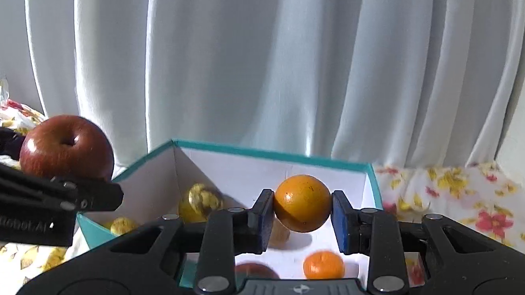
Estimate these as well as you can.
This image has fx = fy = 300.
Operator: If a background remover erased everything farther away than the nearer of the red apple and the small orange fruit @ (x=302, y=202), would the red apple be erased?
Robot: yes
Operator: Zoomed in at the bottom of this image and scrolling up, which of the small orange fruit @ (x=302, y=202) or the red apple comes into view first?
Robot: the red apple
